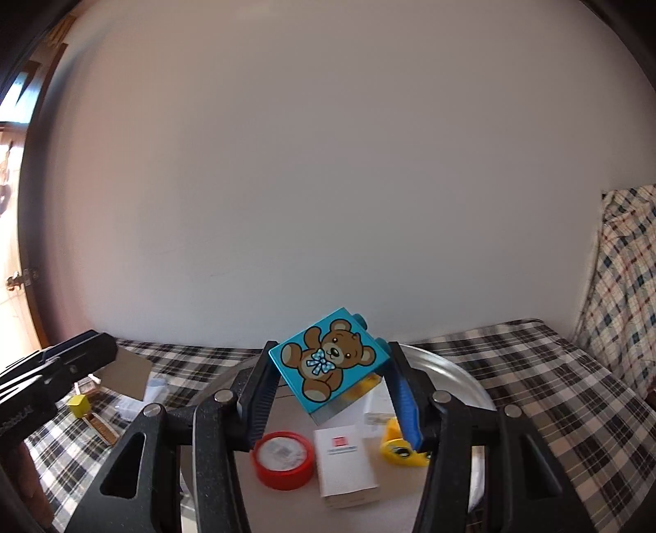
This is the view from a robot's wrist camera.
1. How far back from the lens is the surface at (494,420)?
61 millimetres.
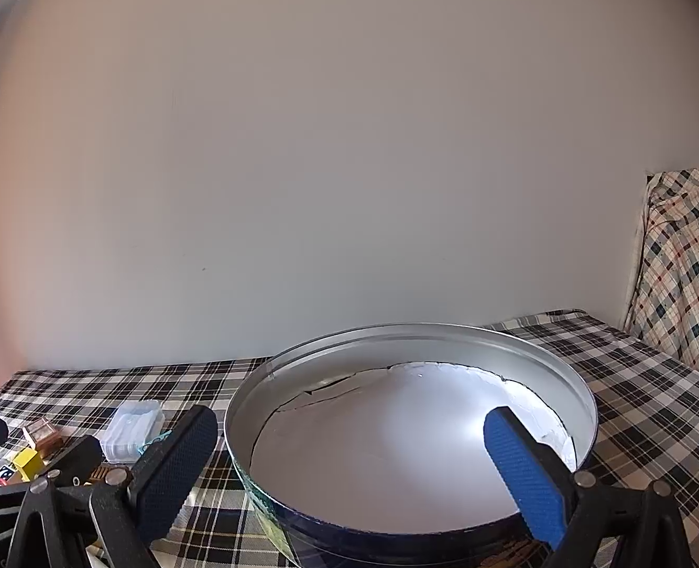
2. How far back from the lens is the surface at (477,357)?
311 millimetres.
